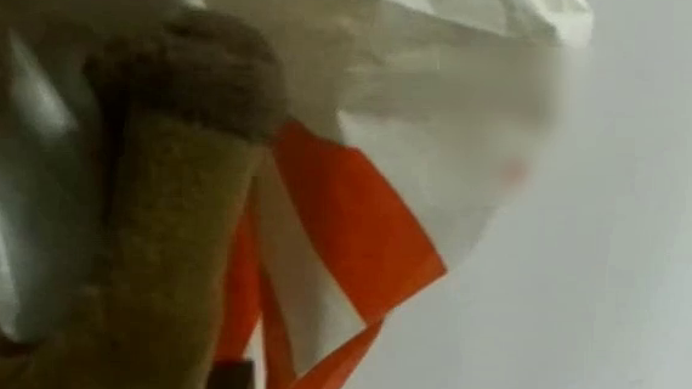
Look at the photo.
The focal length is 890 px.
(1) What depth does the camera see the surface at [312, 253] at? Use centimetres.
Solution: Roughly 16.9 centimetres.
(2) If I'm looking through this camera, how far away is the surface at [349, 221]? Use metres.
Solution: Roughly 0.167 metres.
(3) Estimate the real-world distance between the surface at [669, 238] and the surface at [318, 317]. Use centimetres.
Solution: Roughly 14.1 centimetres.
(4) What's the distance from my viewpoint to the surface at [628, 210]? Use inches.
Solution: Roughly 10.3 inches.
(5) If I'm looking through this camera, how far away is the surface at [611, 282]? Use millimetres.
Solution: Roughly 272 millimetres.
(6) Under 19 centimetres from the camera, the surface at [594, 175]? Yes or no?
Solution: No.
